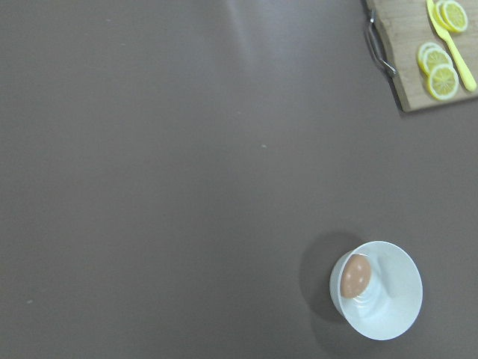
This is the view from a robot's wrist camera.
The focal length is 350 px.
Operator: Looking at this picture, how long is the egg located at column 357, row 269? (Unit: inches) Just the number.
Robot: 2.2
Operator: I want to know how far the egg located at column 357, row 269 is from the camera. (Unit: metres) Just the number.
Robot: 0.437
